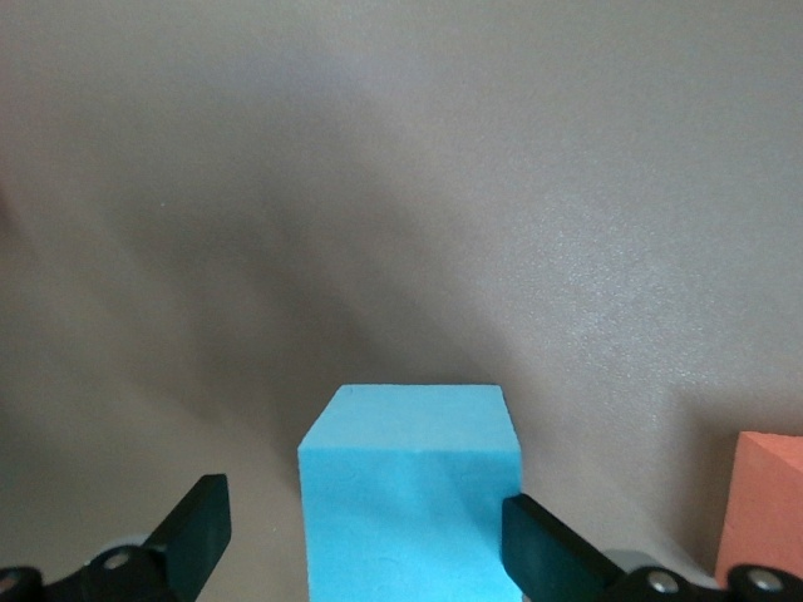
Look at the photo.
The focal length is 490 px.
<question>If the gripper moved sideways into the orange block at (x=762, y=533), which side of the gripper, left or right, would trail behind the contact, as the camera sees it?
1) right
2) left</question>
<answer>2) left</answer>
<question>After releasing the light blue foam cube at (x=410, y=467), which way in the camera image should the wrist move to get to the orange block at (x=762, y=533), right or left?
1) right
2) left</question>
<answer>1) right</answer>
